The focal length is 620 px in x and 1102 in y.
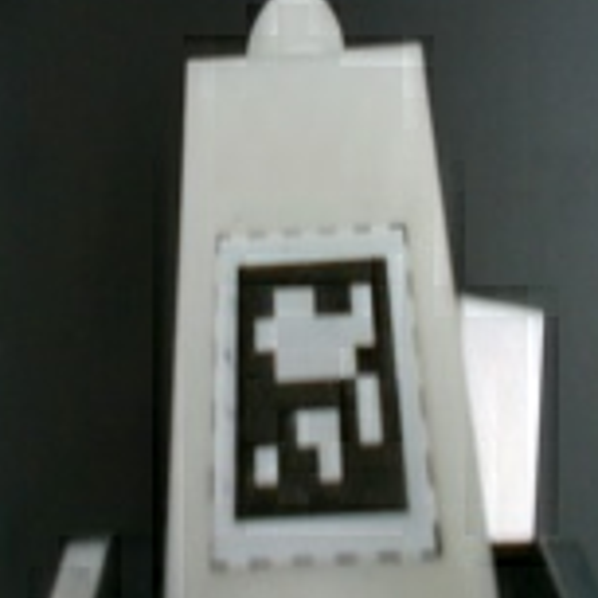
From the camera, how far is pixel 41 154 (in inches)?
6.93

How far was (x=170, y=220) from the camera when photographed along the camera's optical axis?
7.03 inches

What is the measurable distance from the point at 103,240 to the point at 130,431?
3.2 centimetres

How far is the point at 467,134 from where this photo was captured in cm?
18.6

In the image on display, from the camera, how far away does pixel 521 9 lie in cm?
18.7

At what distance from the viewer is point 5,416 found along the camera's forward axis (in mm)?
175

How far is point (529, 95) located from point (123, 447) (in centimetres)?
13.4

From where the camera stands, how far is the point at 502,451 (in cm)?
17.9

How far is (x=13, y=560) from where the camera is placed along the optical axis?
0.573ft

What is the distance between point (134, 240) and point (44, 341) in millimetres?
30

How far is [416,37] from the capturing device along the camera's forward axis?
18.5 centimetres

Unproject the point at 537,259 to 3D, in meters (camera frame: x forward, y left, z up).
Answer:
(0.187, -0.071, 0.007)

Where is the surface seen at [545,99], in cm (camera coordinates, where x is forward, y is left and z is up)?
(18.7, -7.4, 3.4)

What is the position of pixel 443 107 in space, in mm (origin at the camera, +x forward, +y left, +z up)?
(185, -43, 32)

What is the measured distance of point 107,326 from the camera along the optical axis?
177 mm

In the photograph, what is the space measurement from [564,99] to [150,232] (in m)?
0.126
